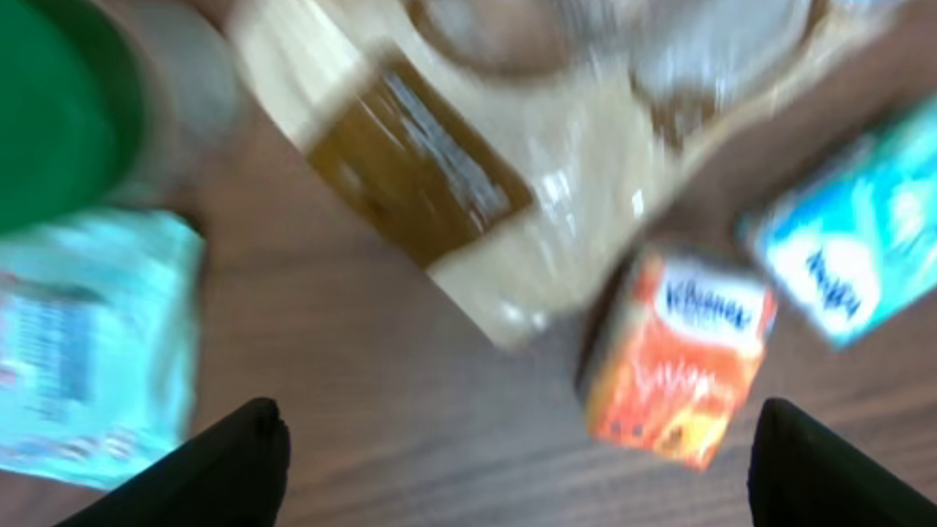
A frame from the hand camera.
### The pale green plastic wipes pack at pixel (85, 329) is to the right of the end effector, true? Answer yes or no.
No.

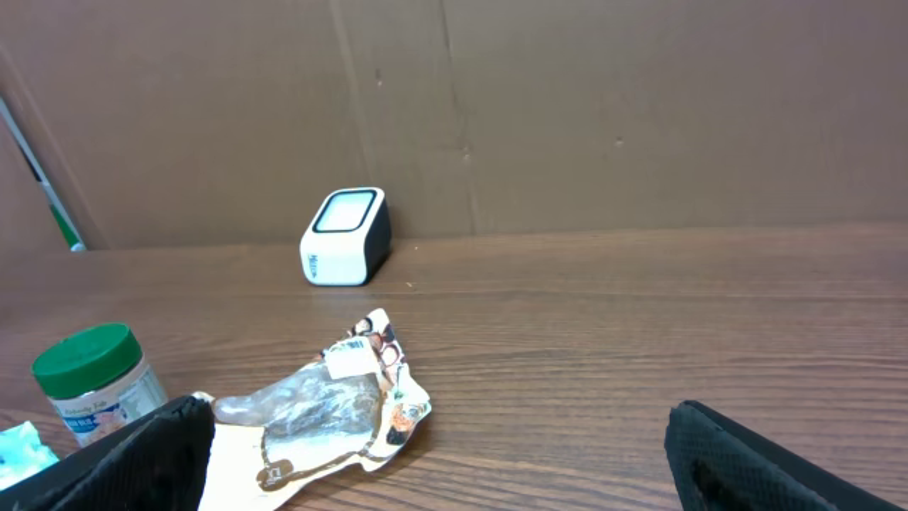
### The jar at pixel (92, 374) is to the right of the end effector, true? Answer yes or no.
No.

